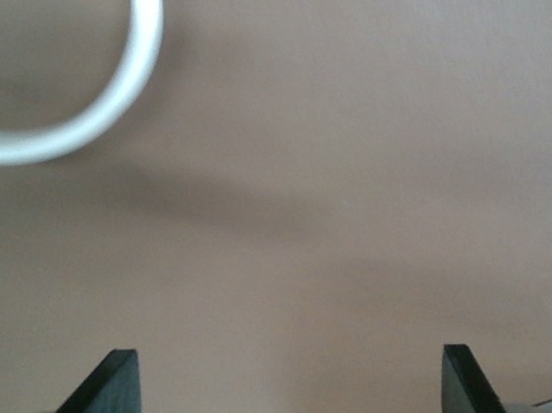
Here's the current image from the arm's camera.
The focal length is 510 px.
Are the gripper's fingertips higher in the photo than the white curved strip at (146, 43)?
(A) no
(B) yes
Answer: (A)
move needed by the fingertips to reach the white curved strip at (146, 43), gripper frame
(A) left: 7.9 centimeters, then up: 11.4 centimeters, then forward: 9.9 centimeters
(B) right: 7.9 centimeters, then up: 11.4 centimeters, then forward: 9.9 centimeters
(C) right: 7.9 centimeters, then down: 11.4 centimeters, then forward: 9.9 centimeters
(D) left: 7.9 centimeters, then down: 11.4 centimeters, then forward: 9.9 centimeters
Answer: (A)
